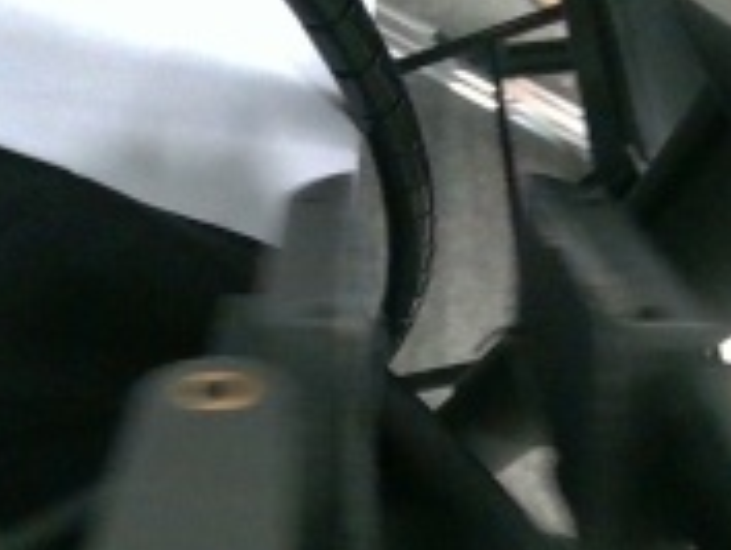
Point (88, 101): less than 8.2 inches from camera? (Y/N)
Y
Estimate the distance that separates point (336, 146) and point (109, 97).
approximately 1.7 inches
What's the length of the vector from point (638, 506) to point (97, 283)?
approximately 2.5 inches
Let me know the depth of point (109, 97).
approximately 5.4 inches
